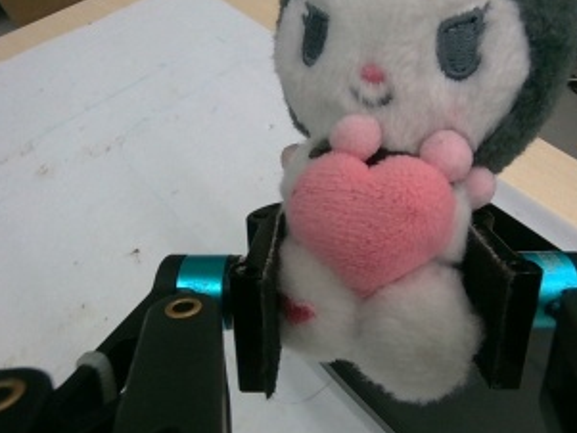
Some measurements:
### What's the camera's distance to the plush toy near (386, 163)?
Approximately 7.4 centimeters.

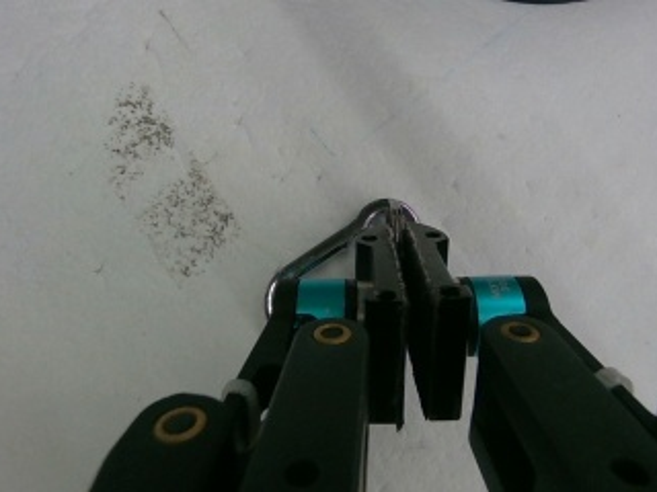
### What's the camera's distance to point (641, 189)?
Approximately 13.2 centimeters.

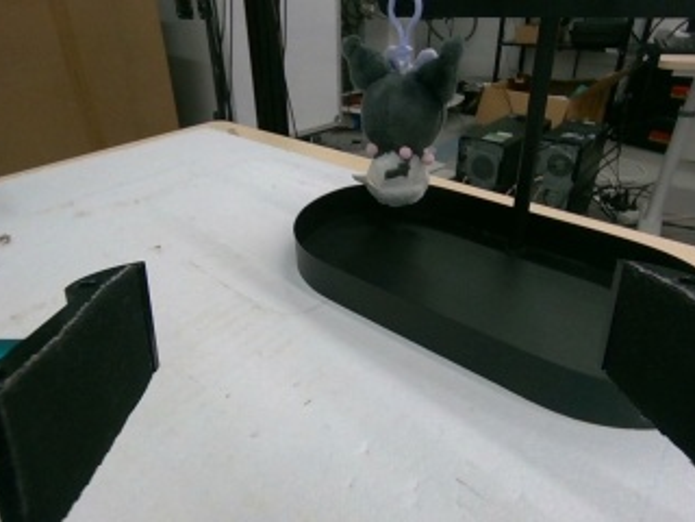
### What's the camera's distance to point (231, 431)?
Approximately 23.6 centimeters.

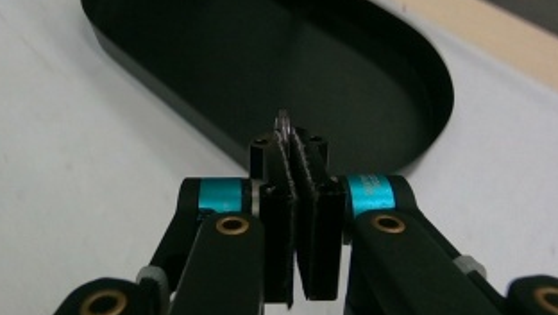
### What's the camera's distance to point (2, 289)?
Approximately 20.3 centimeters.

